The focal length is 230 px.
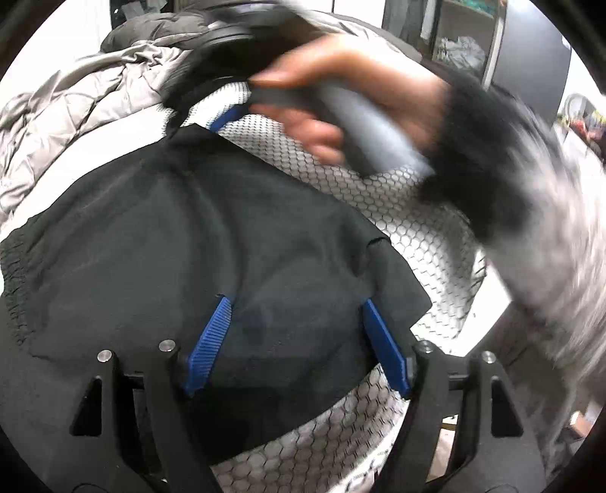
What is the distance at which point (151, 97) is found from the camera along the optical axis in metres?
0.456

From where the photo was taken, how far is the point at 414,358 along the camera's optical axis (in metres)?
0.066

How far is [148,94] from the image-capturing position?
0.450m

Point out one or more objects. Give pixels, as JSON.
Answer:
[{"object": "black pants", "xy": [182, 243]}, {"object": "rumpled grey quilt", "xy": [76, 114]}, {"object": "gathered waistband", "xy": [15, 266]}, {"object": "dark sleeve cuff", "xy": [476, 163]}]

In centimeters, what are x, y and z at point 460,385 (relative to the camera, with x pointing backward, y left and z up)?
(-5.3, -5.6, -5.0)

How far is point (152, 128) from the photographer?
1.208 feet

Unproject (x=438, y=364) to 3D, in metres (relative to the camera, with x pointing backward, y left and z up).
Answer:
(-0.060, -0.048, -0.042)

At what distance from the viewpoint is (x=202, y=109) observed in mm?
410

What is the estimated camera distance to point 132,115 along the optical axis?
0.441 metres

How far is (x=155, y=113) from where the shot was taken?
426mm

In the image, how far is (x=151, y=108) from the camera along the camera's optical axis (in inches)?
18.01

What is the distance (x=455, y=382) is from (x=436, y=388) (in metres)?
0.013
